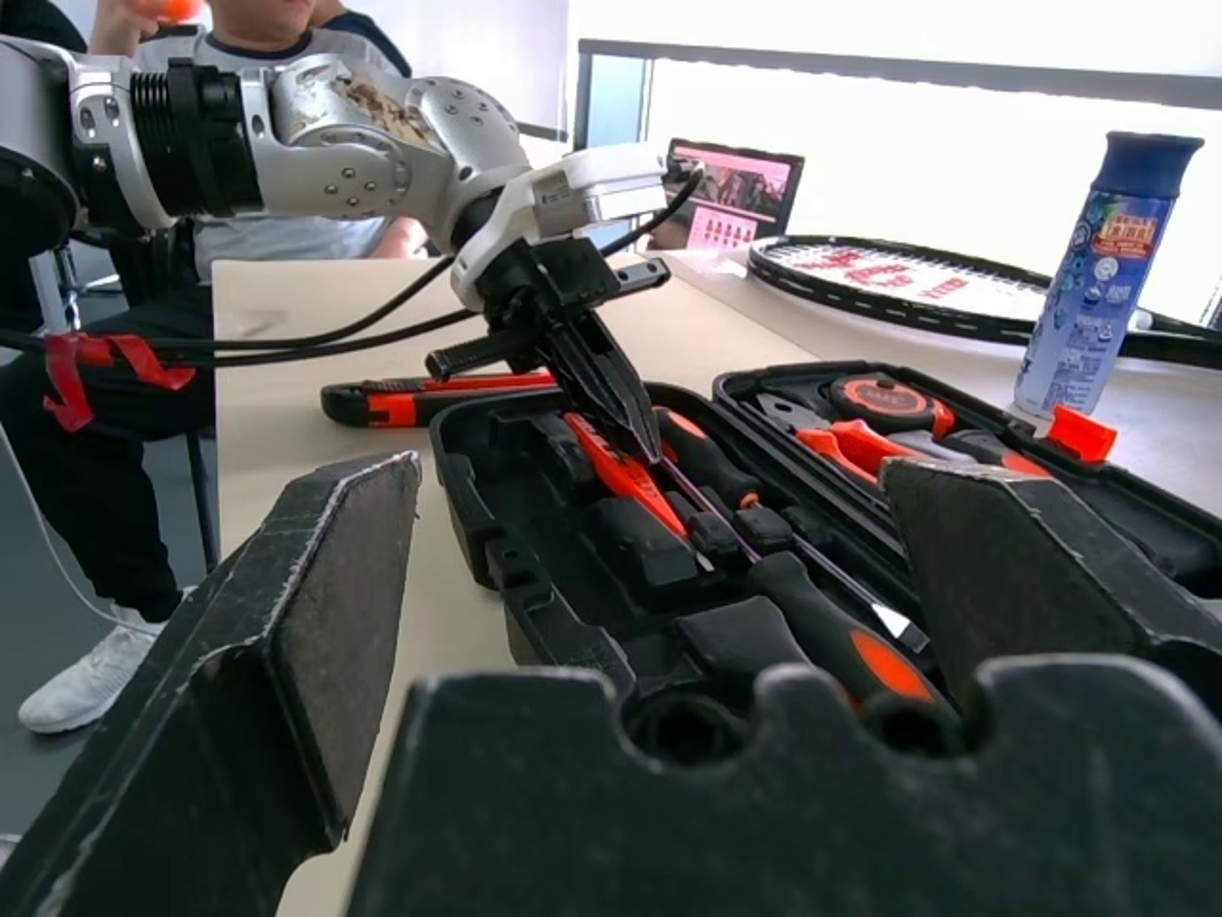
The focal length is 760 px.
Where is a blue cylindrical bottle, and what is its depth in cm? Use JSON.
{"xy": [1117, 234], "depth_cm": 40.8}
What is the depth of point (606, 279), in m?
0.306
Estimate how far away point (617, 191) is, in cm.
26.8
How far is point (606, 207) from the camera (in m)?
0.267
